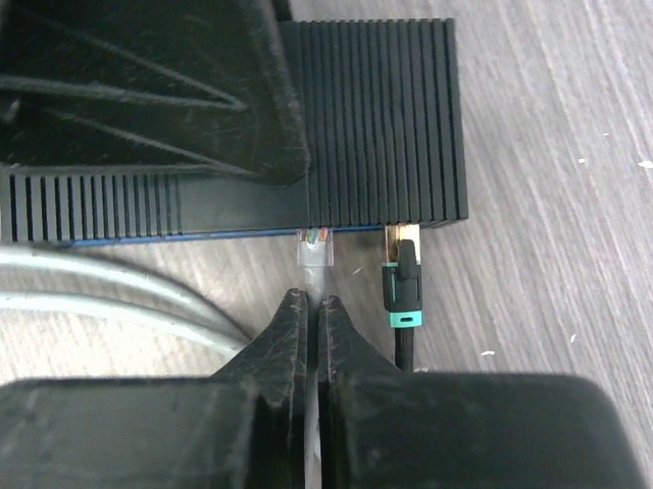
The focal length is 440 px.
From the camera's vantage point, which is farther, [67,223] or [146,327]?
[146,327]

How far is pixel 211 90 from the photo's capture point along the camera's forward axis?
0.097 m

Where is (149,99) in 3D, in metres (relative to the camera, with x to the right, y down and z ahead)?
(-0.038, -0.031, 0.095)

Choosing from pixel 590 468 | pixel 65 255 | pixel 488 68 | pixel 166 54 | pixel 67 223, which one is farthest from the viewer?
pixel 488 68

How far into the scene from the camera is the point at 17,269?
0.149 metres

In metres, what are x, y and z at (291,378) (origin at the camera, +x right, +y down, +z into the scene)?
(-0.006, 0.024, 0.079)

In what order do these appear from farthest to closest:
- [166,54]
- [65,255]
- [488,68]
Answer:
1. [488,68]
2. [65,255]
3. [166,54]

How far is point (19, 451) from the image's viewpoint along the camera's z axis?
31 mm

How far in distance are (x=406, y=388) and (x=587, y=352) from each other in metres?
0.168

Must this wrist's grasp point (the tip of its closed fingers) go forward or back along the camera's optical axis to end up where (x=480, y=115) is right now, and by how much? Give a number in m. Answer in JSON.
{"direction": "forward", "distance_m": 0.019}

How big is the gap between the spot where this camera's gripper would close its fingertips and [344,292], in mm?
16

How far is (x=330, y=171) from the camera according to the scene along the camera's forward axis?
0.438 feet

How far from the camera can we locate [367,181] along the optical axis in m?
0.135

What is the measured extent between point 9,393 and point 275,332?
0.237 ft

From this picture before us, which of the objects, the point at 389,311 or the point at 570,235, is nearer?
the point at 389,311

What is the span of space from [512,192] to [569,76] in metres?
0.052

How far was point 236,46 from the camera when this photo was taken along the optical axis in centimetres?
9.0

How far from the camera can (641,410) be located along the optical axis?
17.1 cm

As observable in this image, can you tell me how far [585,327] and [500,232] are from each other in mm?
50

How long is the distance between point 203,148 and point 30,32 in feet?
0.142

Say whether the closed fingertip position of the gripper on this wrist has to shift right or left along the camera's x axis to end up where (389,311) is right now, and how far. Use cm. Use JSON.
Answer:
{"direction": "right", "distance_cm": 2.5}

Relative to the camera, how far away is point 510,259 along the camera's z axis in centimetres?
16.7

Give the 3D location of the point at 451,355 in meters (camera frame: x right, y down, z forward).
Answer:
(0.046, 0.041, 0.164)

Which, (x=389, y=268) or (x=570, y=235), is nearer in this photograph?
(x=389, y=268)

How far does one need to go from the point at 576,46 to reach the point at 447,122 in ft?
0.276

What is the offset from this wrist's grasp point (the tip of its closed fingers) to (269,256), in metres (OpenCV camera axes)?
(-0.016, -0.016, 0.009)

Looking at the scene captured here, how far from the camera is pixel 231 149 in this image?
4.47 inches
